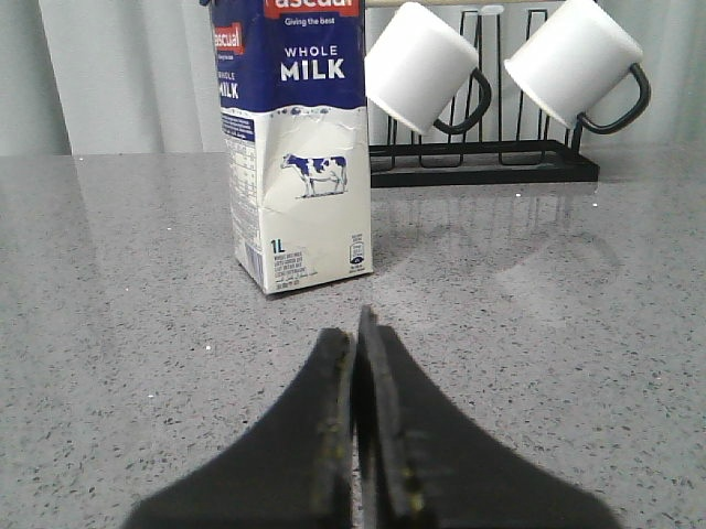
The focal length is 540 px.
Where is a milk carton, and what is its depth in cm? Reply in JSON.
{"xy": [288, 54], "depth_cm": 28.8}
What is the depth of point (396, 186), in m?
0.55
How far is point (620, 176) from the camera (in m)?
0.56
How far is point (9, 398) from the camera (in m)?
0.26
